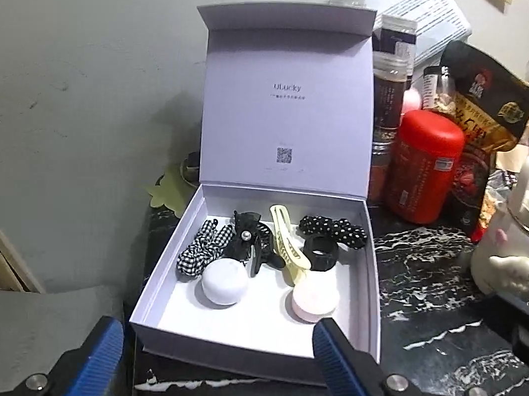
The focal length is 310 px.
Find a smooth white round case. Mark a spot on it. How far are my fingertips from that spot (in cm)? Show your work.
Where the fingertips would meet: pixel (219, 315), depth ~ 13.1 cm
Smooth white round case: pixel (224, 284), depth ~ 31.8 cm
Forward = object depth - fingertip depth = 31.8 - 13.1 = 18.7 cm
Right of the fingertips ~ 0.5 cm
Down from the fingertips ~ 1.6 cm
Straight-line distance = sqrt(forward**2 + right**2 + down**2) = sqrt(18.7**2 + 0.5**2 + 1.6**2) = 18.8 cm
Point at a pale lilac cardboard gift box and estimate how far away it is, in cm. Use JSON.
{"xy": [374, 276], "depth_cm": 28.5}
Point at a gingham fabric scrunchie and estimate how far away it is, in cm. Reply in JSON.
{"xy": [201, 248], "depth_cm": 37.8}
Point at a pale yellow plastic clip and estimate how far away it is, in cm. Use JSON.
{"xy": [288, 241], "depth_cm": 36.9}
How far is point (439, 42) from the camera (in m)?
0.351
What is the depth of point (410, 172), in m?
0.361
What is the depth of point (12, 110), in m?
0.449
